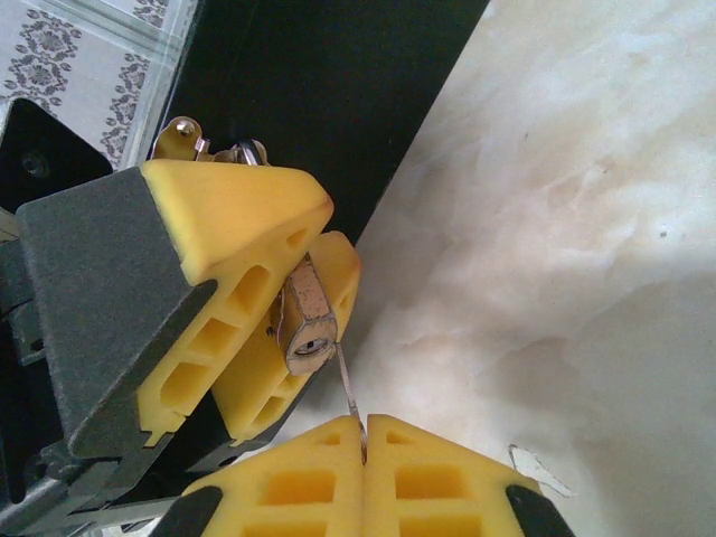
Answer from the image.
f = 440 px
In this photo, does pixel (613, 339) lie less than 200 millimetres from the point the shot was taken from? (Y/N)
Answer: Y.
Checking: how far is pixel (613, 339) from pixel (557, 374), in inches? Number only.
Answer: 0.6
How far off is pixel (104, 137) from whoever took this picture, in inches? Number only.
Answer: 27.8
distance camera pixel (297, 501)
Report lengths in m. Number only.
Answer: 0.072
